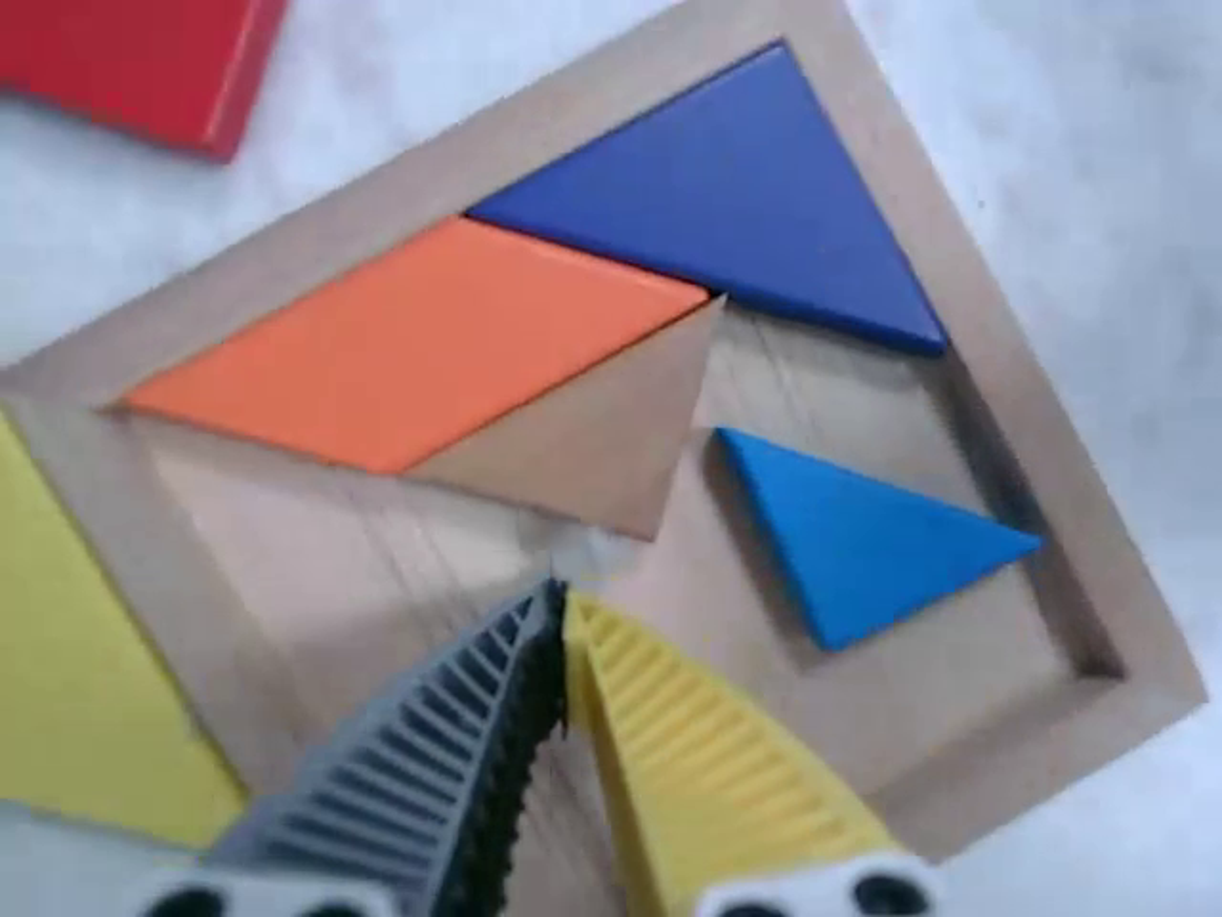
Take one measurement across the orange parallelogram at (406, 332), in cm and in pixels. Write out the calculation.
Physical size ≈ 2.6 cm
Endpoints: (370, 264), (463, 437)
Apparent size = √((463 − 370)² + (437 − 264)²) = 196 px
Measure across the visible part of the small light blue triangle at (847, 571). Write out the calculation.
Physical size ≈ 2.4 cm
Endpoints: (821, 646), (879, 481)
Apparent size = √((879 − 821)² + (646 − 481)²) = 175 px
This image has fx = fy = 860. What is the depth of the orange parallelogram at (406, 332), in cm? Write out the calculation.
Depth = focal length × physical size / apparent size = 860 × 2.6 / 196 = 11.4 cm
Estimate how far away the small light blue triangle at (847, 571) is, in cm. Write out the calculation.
Depth = focal length × physical size / apparent size = 860 × 2.4 / 175 = 11.8 cm
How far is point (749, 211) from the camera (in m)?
0.12
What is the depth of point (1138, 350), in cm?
13.2
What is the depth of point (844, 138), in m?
0.12
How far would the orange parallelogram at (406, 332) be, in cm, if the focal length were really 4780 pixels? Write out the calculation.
Depth = focal length × physical size / apparent size = 4780 × 2.6 / 196 = 63.4 cm
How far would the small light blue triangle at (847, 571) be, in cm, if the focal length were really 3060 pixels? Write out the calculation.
Depth = focal length × physical size / apparent size = 3060 × 2.4 / 175 = 42.0 cm
